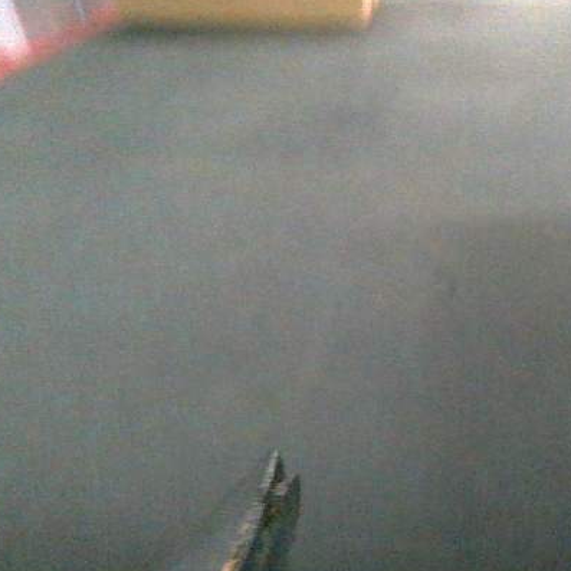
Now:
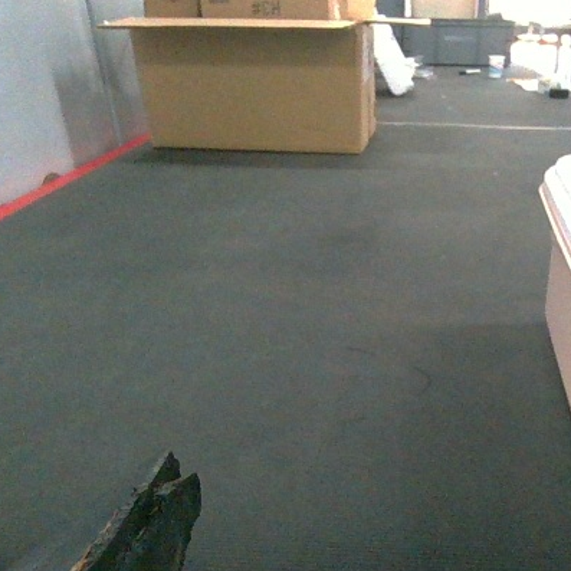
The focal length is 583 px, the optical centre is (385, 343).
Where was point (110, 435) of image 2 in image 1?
[44, 365]
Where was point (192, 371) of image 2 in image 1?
[153, 282]
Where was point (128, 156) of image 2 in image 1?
[93, 37]
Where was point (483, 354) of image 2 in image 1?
[522, 250]
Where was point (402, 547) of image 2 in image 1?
[425, 510]
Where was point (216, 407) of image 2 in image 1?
[181, 326]
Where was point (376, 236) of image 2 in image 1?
[382, 115]
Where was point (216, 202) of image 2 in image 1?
[192, 83]
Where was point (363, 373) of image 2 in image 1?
[369, 277]
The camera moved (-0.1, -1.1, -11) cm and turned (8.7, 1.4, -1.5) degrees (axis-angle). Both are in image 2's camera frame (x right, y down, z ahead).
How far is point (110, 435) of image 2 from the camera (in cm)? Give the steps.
Same point in image 1: (44, 365)
Lens distortion: small
Corrected for the turn = (44, 365) rotated by (-8.7, -1.4, 1.5) degrees = (17, 446)
Disparity in x = 17 - 110 = -93 px
Pixels from centre = 17 - 385 = -368 px
Depth = (focal length · move right - pixels from centre · move ahead) / disparity = (583 · (-0.1) - (-368) · (-11)) / (-93) = (-58.3 - 4048) / (-93) = -4106.3 / (-93) = 44.2 cm
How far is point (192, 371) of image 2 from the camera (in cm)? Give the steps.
Same point in image 1: (153, 282)
Lens distortion: small
Corrected for the turn = (153, 282) rotated by (-8.7, -1.4, 1.5) degrees = (138, 364)
Disparity in x = 138 - 192 = -54 px
Pixels from centre = 138 - 385 = -247 px
Depth = (focal length · move right - pixels from centre · move ahead) / disparity = (583 · (-0.1) - (-247) · (-11)) / (-54) = (-58.3 - 2717) / (-54) = -2775.3 / (-54) = 51.4 cm
